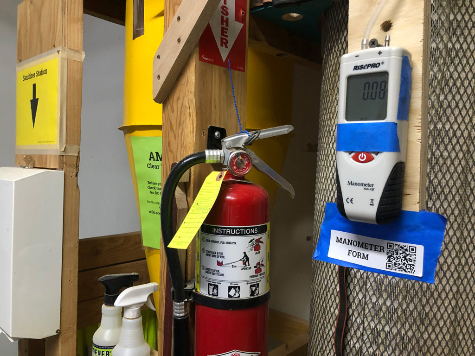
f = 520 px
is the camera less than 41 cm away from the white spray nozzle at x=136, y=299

No.

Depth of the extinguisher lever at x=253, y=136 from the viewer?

Approximately 80.1 cm.

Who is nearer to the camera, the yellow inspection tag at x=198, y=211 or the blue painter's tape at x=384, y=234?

The blue painter's tape.

